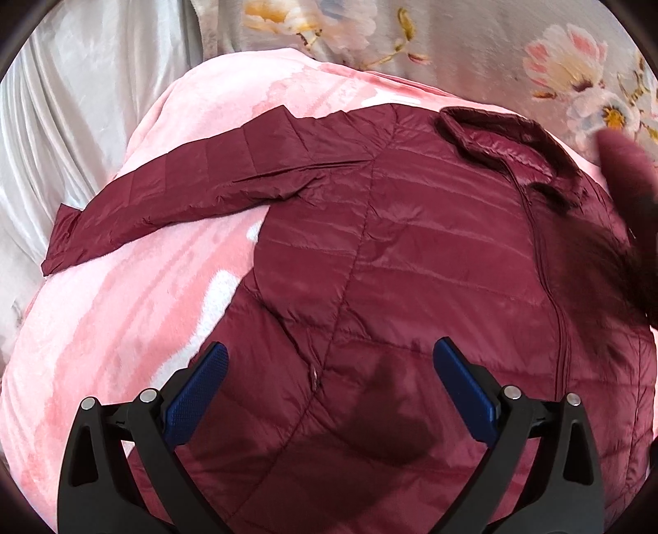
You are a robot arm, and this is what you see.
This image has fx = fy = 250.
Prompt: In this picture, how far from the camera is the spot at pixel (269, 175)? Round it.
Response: 24 centimetres

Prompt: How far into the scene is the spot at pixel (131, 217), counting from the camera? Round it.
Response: 23 centimetres

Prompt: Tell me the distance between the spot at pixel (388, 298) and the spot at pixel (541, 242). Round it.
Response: 19 centimetres

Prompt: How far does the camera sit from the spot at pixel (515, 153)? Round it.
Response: 27 centimetres

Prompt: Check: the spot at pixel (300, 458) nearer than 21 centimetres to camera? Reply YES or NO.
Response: YES

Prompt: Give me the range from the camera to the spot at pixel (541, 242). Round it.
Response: 19 centimetres

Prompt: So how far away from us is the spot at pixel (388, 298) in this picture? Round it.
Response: 16 centimetres

